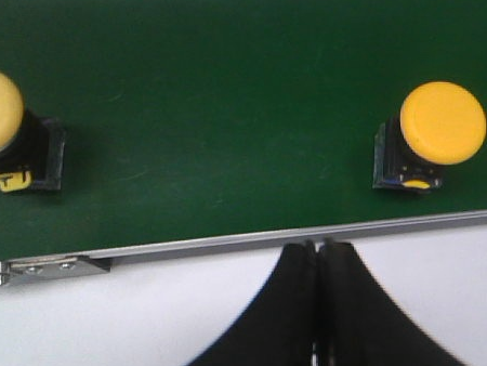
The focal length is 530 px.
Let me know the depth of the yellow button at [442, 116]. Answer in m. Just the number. 0.238
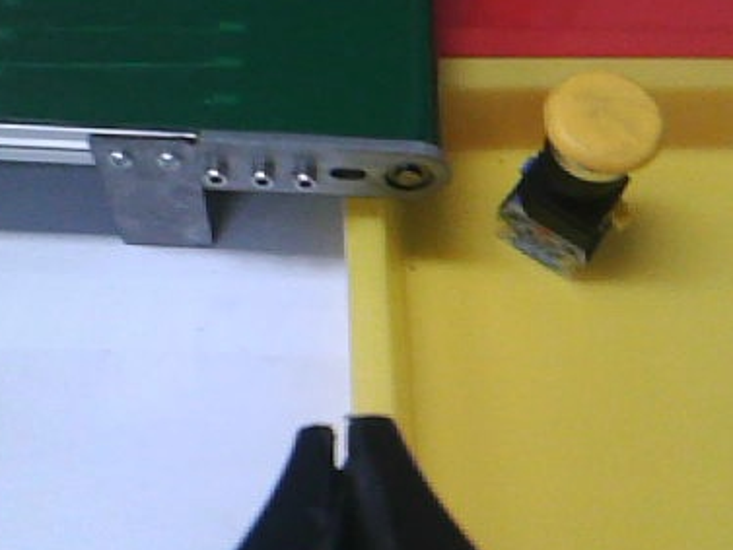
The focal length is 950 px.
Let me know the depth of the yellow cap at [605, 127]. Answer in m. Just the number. 0.297
